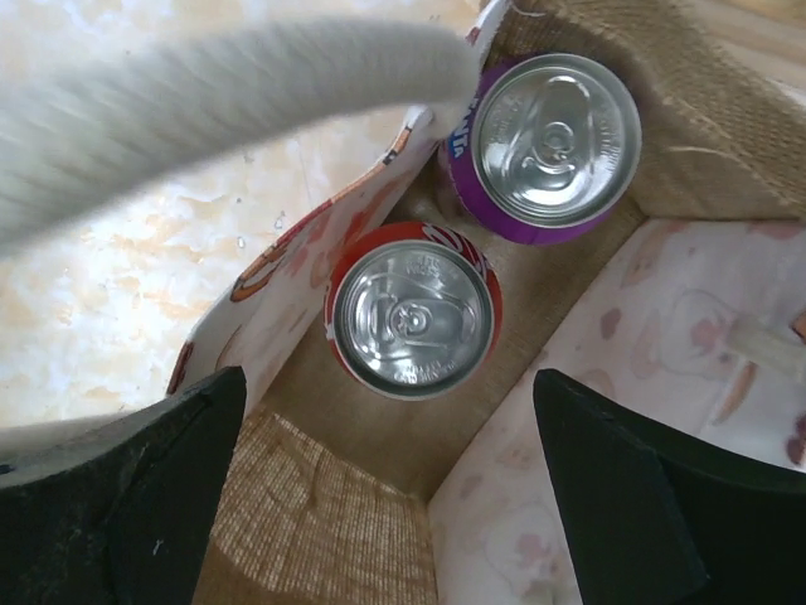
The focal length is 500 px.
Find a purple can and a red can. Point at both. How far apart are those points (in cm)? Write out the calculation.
Purple can: pixel (544, 150), depth ≈ 15.9 cm
Red can: pixel (412, 299), depth ≈ 16.2 cm
Gap across the image ≈ 6.4 cm
Depth gap = 16.2 − 15.9 = 0.3 cm
Straight-line distance = √(gap across the image² + depth gap²) = √(6.4² + 0.3²) = 6.4 cm
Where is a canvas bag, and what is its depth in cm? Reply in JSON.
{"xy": [340, 465], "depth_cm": 28.5}
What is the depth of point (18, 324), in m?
0.282
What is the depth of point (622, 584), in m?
0.090
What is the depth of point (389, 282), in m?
0.161
